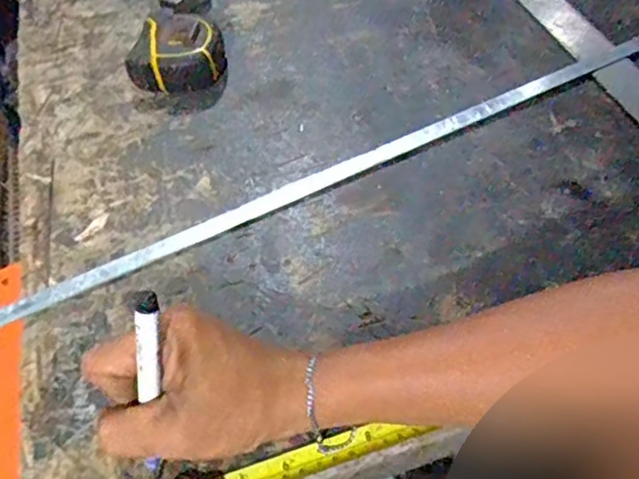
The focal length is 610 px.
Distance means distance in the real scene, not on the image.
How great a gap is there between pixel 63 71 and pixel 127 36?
72 millimetres

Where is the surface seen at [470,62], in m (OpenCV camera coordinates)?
(0.141, -0.165, 0.556)

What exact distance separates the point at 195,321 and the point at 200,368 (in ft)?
0.084

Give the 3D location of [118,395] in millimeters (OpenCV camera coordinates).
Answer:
(-102, 80, 322)

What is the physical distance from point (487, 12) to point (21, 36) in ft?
1.516

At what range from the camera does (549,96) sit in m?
0.521

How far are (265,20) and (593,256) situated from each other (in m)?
0.387

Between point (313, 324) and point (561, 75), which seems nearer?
point (313, 324)

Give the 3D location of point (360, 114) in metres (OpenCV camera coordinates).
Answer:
(0.037, -0.110, 0.531)

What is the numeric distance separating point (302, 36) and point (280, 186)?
0.607 feet

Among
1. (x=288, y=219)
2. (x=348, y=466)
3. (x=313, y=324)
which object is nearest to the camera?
(x=348, y=466)

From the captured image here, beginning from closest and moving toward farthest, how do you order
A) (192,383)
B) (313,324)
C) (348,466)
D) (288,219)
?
(192,383) < (348,466) < (313,324) < (288,219)

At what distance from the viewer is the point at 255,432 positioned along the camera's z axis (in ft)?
1.057

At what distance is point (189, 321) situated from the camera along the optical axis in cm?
32.6

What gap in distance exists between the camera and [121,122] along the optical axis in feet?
1.774

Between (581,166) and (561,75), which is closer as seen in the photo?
(581,166)

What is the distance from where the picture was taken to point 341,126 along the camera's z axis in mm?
523

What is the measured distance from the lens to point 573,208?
45.6 centimetres

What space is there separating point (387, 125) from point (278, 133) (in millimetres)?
93

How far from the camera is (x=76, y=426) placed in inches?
15.21

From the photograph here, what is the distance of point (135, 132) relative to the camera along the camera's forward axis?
0.532 meters

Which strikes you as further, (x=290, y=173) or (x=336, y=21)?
(x=336, y=21)

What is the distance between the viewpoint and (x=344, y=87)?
1.798 ft
